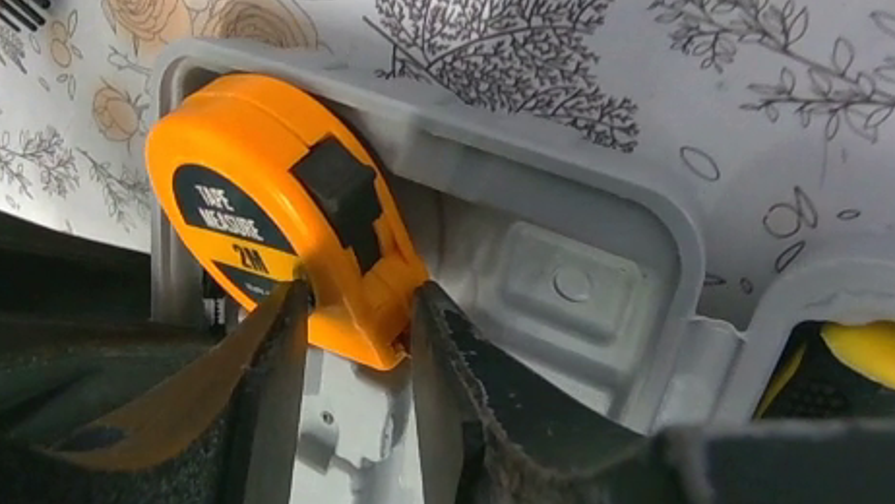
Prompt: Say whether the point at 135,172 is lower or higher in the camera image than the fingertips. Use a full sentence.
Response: The point at 135,172 is higher in the camera image.

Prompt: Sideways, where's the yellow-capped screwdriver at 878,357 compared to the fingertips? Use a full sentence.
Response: The side-to-side move that centers the gripper on the yellow-capped screwdriver at 878,357 is 7.8 cm right.

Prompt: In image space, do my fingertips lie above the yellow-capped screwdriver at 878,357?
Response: Yes.

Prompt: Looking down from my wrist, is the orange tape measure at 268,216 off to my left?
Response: yes

